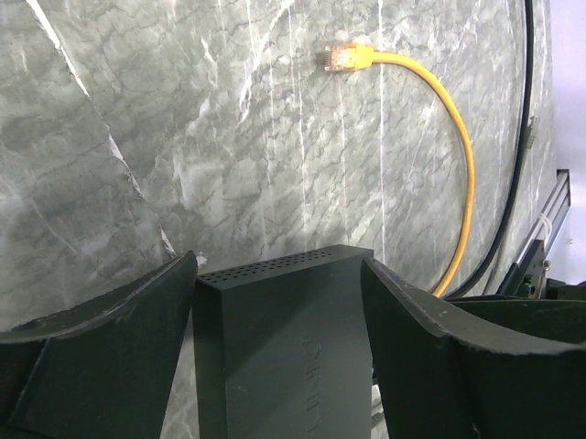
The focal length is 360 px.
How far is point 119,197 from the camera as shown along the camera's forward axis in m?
0.133

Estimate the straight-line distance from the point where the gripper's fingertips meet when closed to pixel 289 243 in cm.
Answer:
4.4

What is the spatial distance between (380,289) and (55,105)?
12.2cm

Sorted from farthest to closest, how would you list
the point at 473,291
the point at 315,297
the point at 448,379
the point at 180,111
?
the point at 473,291 → the point at 315,297 → the point at 180,111 → the point at 448,379

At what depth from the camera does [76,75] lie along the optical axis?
0.394 ft

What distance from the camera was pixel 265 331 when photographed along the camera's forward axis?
0.491ft

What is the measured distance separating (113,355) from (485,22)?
1.340ft

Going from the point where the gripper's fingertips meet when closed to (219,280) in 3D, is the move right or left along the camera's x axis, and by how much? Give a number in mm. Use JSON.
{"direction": "left", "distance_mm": 24}

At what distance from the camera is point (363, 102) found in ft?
0.738

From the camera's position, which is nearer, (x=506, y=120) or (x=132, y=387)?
(x=132, y=387)

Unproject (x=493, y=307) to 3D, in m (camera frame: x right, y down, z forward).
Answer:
(0.111, 0.047, 0.195)

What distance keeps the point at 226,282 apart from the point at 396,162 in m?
0.164

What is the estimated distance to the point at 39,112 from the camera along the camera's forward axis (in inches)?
4.50

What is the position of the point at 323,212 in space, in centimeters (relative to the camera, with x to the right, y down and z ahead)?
(1.8, -0.5, 20.8)

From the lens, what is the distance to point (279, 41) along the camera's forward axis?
0.176 m

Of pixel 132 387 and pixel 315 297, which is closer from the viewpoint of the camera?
pixel 132 387

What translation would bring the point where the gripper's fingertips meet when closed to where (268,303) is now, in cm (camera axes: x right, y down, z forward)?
(-0.4, 1.6, 0.0)

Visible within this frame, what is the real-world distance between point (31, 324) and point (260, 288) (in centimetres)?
8.1

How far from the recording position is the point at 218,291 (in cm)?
13.6

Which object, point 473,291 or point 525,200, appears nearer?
point 473,291

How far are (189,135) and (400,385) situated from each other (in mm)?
120

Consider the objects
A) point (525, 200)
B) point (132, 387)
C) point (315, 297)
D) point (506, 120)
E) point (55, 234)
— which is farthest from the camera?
point (525, 200)

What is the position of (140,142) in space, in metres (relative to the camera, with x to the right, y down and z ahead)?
(-0.058, -0.030, 0.136)

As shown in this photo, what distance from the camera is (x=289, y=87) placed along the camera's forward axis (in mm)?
183

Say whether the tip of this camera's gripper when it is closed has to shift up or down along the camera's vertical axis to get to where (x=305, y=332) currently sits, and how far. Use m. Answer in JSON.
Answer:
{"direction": "down", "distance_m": 0.033}

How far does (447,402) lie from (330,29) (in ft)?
0.638

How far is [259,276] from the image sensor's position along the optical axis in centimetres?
15.0
